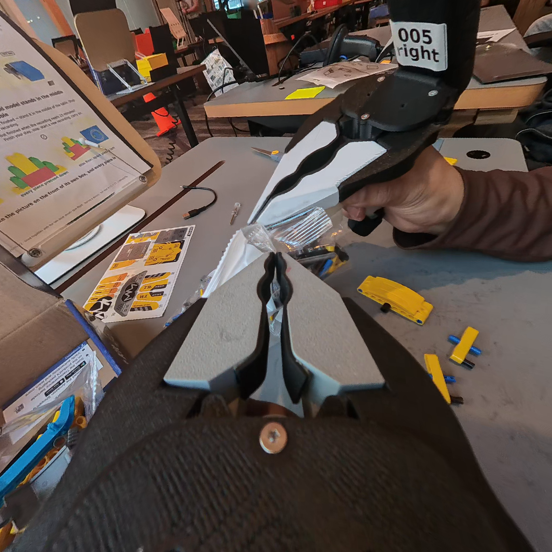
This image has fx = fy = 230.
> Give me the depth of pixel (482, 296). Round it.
~24 cm
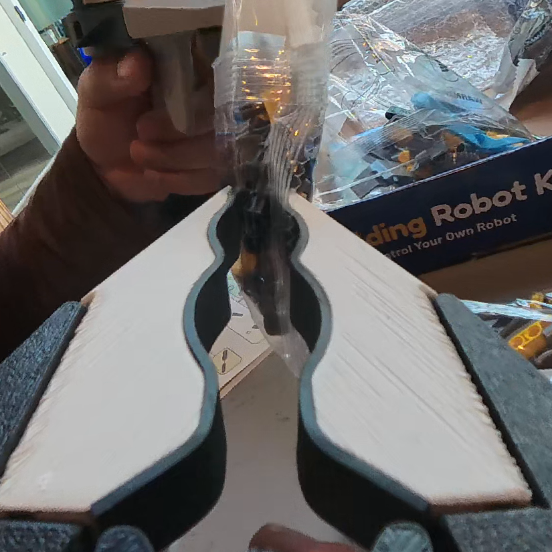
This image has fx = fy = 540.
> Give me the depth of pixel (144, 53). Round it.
~25 cm
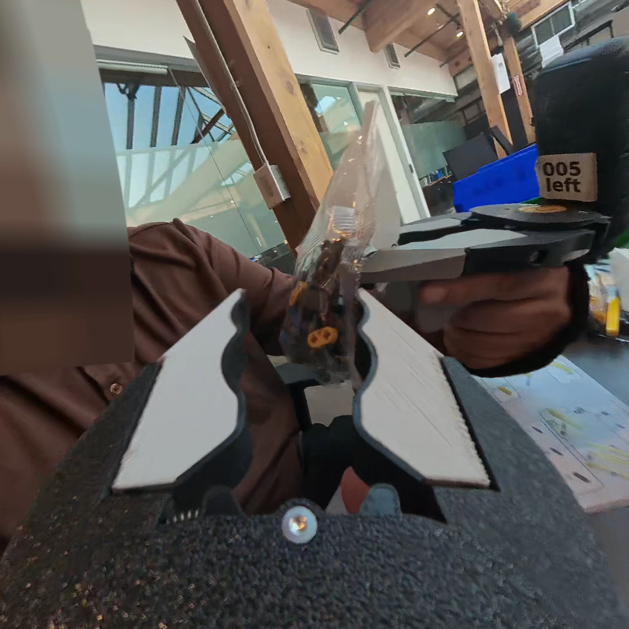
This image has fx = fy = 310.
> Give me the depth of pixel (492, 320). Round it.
~20 cm
